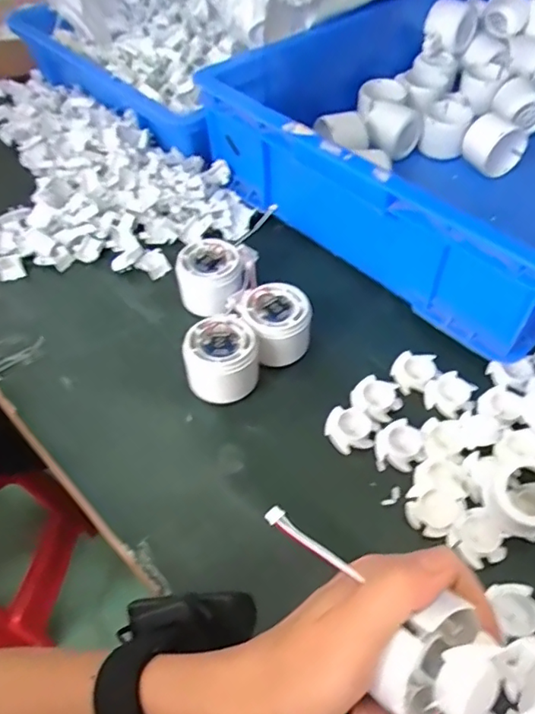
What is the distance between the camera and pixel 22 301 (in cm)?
54.8

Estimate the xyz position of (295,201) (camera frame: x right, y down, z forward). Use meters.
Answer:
(0.030, -0.164, 0.584)

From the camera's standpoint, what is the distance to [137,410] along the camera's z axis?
1.506 ft

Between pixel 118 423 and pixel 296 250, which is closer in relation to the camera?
pixel 118 423

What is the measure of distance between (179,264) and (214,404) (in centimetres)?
13.8

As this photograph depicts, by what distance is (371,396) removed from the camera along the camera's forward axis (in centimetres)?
45.7

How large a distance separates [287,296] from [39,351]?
0.755 ft

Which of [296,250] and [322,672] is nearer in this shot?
[322,672]

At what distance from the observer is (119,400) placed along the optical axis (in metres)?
0.469

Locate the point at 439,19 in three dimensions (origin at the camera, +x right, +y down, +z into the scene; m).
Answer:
(0.228, -0.444, 0.735)

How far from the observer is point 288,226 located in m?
0.610

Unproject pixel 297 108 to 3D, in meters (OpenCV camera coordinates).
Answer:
(0.038, -0.309, 0.698)

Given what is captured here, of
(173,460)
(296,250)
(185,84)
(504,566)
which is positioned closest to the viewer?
(504,566)

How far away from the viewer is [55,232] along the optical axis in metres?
0.586

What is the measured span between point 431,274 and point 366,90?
0.347m

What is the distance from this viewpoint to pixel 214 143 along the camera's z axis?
61.5cm

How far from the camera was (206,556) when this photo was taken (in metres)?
0.394

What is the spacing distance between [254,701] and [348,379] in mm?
294

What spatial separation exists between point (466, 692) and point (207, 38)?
2.426ft

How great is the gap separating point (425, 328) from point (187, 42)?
0.481 metres

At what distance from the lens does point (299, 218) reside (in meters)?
0.598

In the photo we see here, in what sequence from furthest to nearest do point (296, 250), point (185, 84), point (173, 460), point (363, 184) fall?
point (185, 84) > point (296, 250) > point (363, 184) > point (173, 460)

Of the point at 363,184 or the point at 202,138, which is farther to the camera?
the point at 202,138
